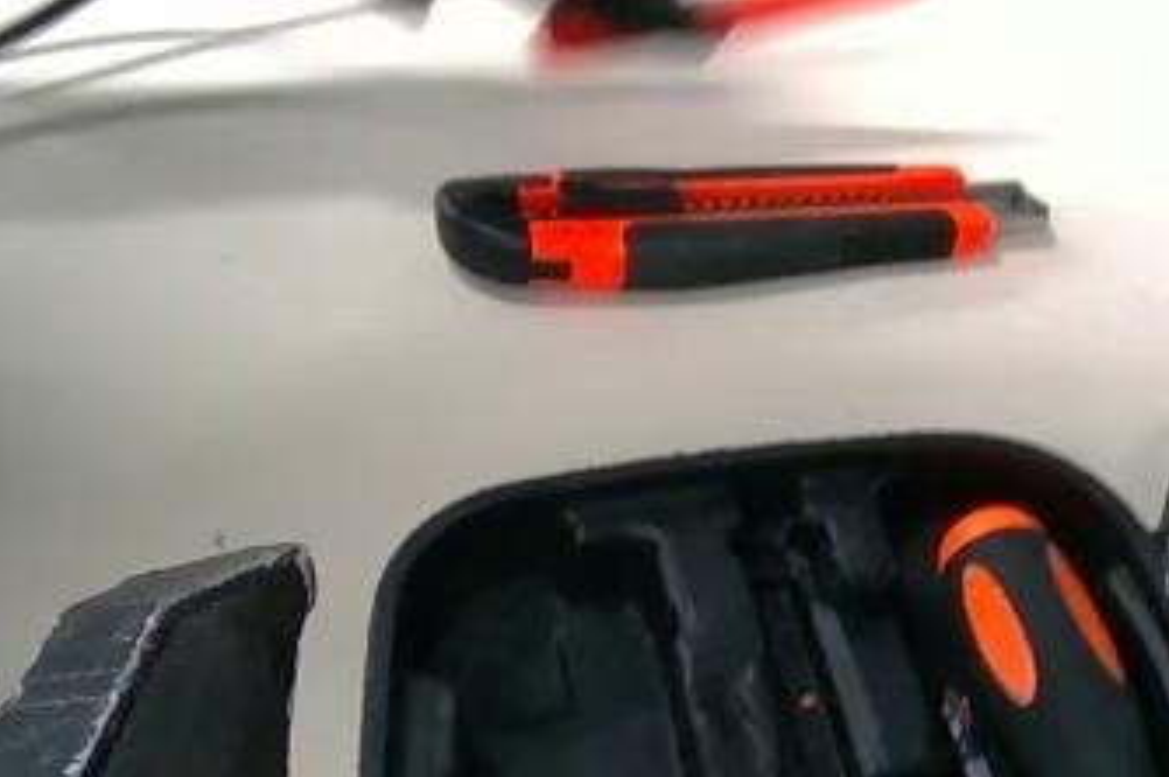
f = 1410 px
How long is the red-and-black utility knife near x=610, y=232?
About 15.2 centimetres.
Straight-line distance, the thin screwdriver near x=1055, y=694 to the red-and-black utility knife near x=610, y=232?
About 15.7 centimetres.
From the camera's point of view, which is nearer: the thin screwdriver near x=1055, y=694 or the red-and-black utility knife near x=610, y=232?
The thin screwdriver.
